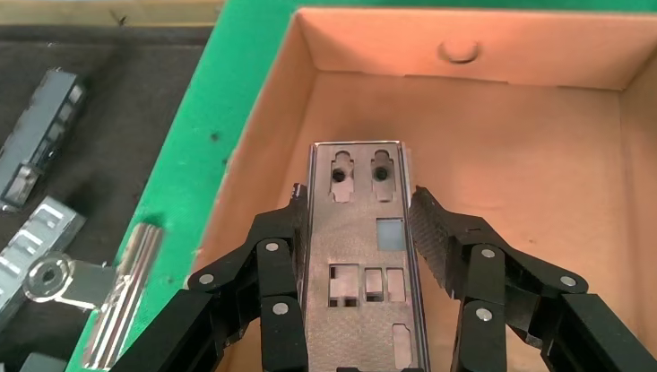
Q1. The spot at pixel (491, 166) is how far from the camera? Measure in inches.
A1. approx. 8.9 inches

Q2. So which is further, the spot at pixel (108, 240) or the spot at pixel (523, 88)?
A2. the spot at pixel (108, 240)

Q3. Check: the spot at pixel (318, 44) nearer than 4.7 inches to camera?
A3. no

